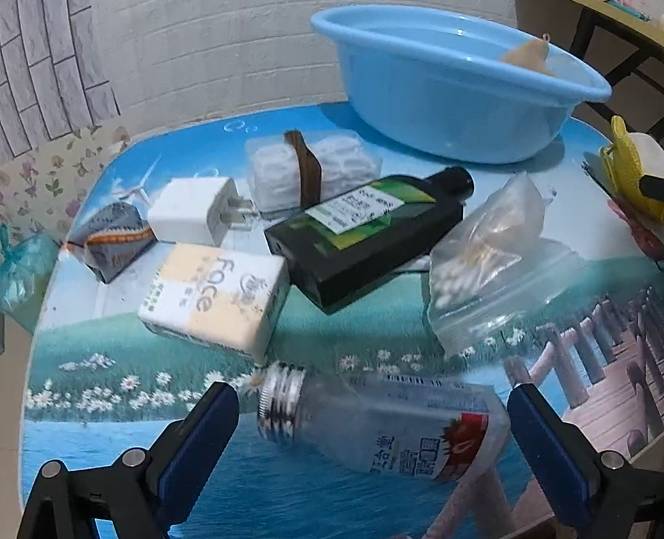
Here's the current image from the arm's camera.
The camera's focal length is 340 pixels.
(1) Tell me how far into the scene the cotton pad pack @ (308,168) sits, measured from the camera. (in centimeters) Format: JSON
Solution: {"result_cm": 18.0}
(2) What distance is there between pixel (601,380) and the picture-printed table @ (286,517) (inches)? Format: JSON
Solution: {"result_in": 6.4}
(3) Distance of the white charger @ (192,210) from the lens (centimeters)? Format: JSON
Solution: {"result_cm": 17.4}
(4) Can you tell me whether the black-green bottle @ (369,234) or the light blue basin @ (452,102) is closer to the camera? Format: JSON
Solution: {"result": "black-green bottle"}
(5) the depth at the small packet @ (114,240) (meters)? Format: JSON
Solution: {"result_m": 0.166}
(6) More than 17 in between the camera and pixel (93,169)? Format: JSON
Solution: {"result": true}
